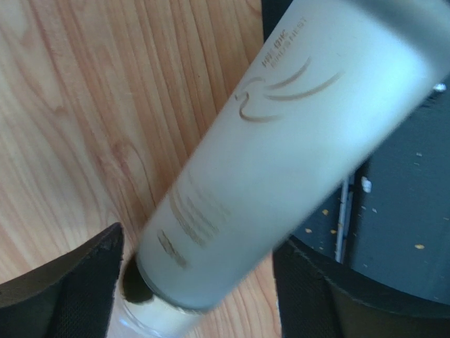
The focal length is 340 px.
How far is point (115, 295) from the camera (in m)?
0.13
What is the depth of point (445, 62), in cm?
7.8
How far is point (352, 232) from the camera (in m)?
0.16
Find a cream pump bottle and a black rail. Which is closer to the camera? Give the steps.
Cream pump bottle: pixel (268, 156), depth ≈ 9.0 cm
Black rail: pixel (440, 196), depth ≈ 14.8 cm
Depths: 9.0 < 14.8
Answer: cream pump bottle
